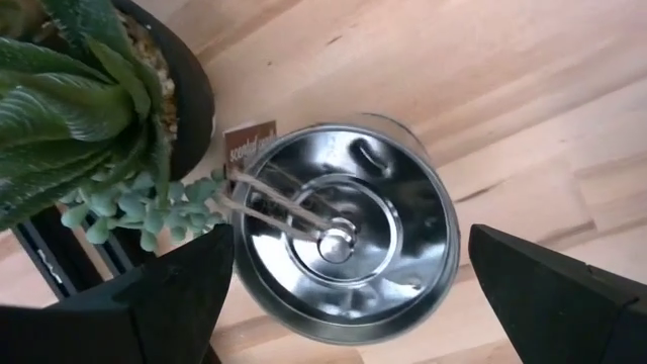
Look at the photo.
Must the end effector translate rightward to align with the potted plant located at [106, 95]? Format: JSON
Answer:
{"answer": false}
